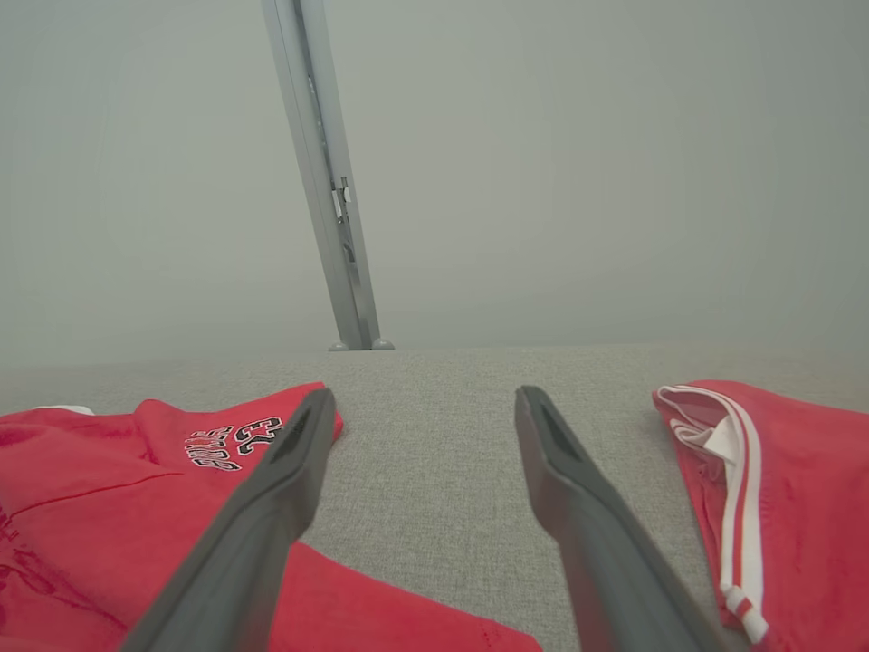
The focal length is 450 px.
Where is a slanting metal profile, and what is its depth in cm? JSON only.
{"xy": [304, 60], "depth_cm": 59.7}
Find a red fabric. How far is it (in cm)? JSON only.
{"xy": [87, 494], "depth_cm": 21.9}
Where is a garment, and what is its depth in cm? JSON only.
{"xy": [843, 496], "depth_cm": 18.3}
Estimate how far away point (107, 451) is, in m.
0.255
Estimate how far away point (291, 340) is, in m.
0.774
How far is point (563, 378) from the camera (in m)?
0.351
